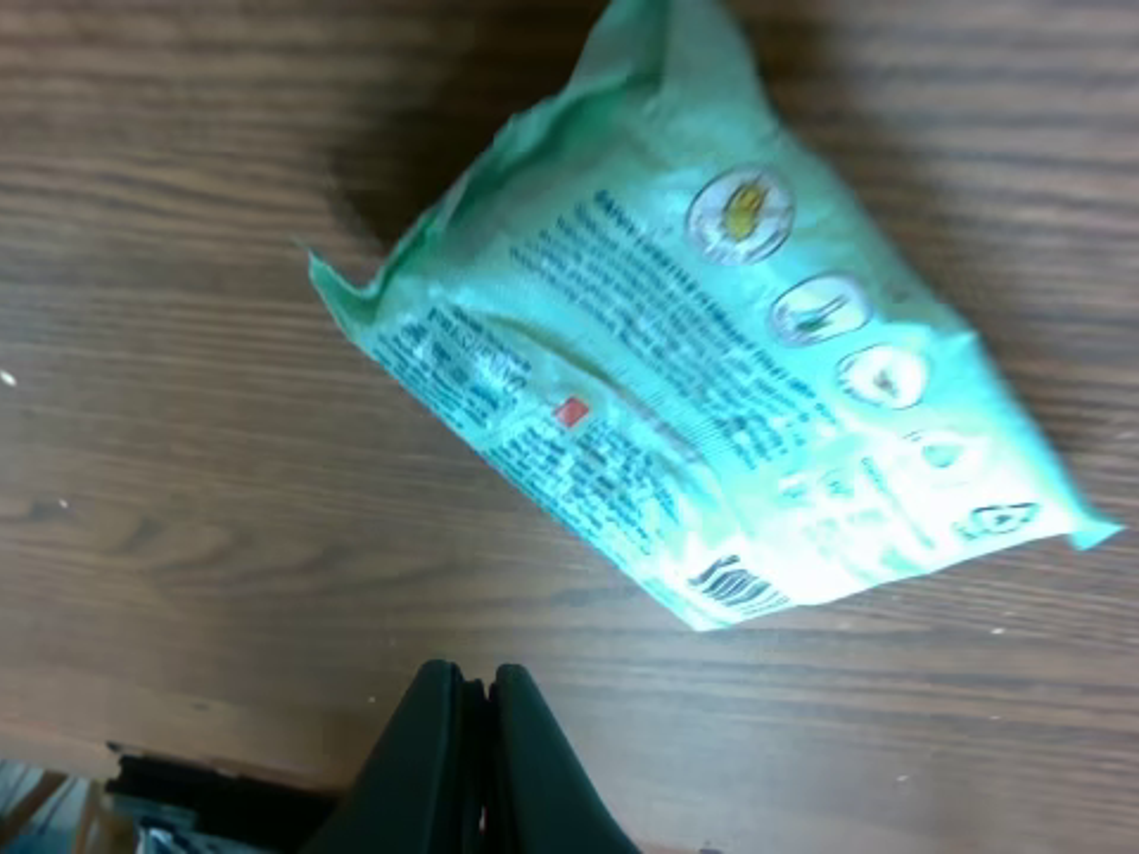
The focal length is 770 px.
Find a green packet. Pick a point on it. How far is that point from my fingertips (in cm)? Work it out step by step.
Where the fingertips would meet: at (468, 702), depth ≈ 9.5 cm
Green packet: at (646, 309), depth ≈ 10.6 cm
Forward = object depth - fingertip depth = 10.6 - 9.5 = 1.1 cm
Right of the fingertips ≈ 2.4 cm
Down from the fingertips ≈ -5.0 cm
Total distance = √(forward² + right² + down²) = √(1.1² + 2.4² + (-5.0)²) = 5.7 cm
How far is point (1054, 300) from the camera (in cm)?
12.2
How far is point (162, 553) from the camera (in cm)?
24.2
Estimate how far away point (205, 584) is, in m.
0.250
